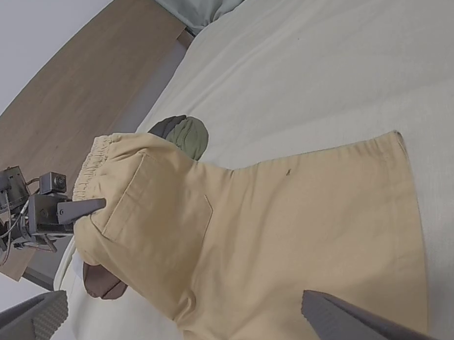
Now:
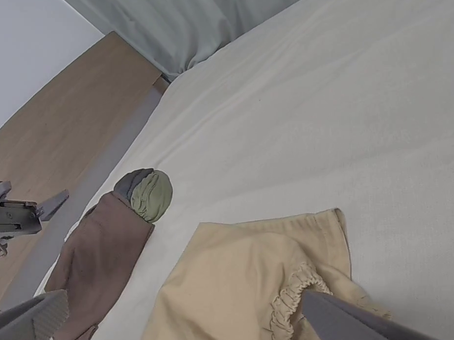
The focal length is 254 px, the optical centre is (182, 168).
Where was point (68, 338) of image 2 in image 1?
[103, 288]
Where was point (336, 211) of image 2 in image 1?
[397, 134]
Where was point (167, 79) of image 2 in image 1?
[191, 32]
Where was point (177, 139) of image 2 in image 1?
[208, 86]
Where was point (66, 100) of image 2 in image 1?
[90, 56]
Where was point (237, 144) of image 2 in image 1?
[277, 82]
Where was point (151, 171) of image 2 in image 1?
[183, 118]
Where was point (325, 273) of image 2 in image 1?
[386, 200]
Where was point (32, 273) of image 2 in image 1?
hidden
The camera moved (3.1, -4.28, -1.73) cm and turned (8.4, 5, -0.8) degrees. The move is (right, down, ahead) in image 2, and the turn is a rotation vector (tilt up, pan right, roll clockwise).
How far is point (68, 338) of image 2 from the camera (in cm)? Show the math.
Same point in image 1: (103, 288)
Lens distortion: too large to triangulate
Depth ≈ 41.5 cm
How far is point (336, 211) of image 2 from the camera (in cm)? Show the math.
Same point in image 1: (397, 134)
Lens distortion: too large to triangulate
Depth ≈ 23.8 cm
